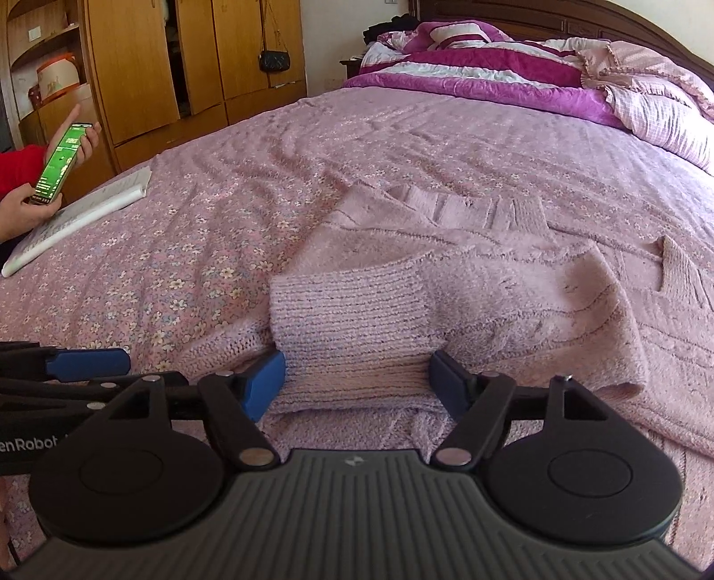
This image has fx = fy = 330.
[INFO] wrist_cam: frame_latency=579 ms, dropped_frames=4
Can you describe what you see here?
A gripper is over a pink knitted garment laid on a floral bed, with a person at the left holding a device, wooden cabinets behind them and rumpled bedding at the far end.
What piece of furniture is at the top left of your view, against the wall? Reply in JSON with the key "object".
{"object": "wooden cabinet"}
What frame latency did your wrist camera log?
The logged frame latency was 579 ms.
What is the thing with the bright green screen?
A phone
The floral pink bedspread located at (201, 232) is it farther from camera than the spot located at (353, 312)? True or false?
true
